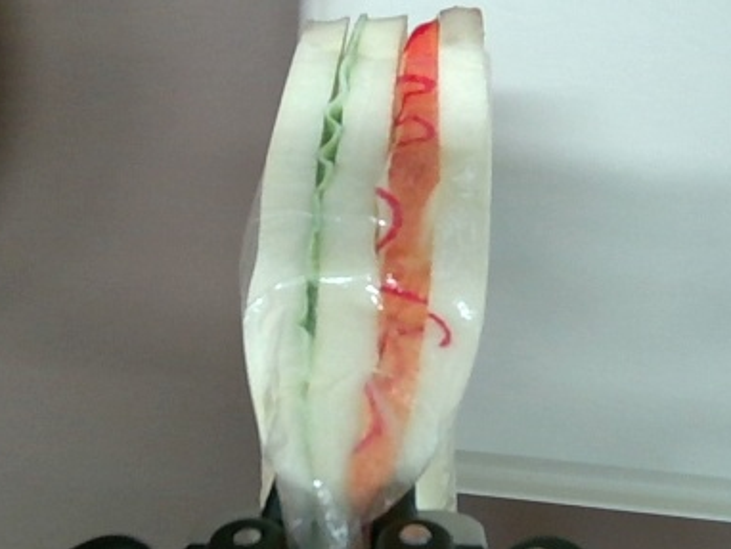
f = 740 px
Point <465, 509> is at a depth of 39.8 cm.
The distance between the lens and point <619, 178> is 33.1 cm.
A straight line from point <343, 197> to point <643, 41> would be 22.5 cm long.
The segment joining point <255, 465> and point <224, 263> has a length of 11.5 cm.
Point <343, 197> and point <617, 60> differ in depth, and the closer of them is point <343, 197>.
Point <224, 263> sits 36.7 cm from the camera.
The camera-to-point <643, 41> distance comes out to 30.9 cm.
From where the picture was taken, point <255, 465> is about 40.6 cm away.
